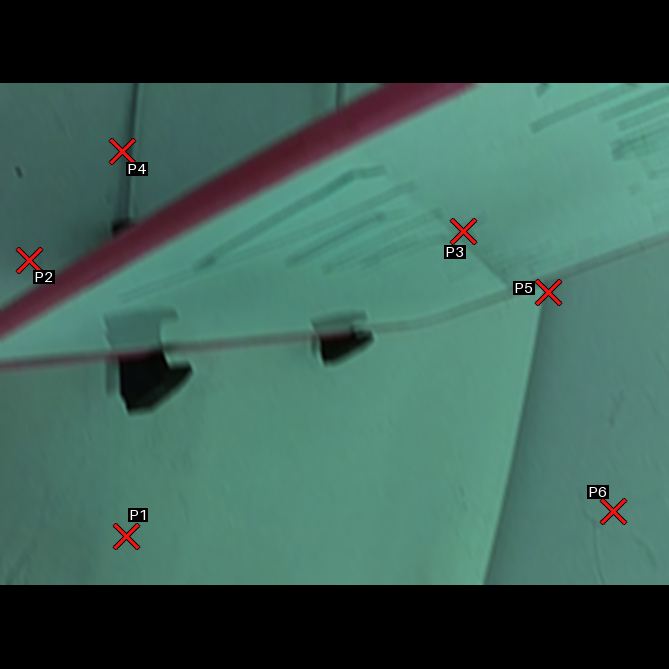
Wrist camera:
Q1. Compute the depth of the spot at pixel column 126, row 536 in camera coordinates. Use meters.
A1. 0.299

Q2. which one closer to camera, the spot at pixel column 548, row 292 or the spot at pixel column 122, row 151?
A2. spot at pixel column 122, row 151

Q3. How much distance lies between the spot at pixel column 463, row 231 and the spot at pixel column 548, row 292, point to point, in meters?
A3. 0.726

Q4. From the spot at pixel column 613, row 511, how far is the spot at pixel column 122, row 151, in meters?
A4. 0.701

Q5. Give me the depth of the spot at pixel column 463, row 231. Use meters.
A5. 0.225

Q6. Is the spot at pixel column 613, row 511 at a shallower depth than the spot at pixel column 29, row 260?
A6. no

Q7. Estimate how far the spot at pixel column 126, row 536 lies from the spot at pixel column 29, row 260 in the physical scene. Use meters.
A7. 0.129

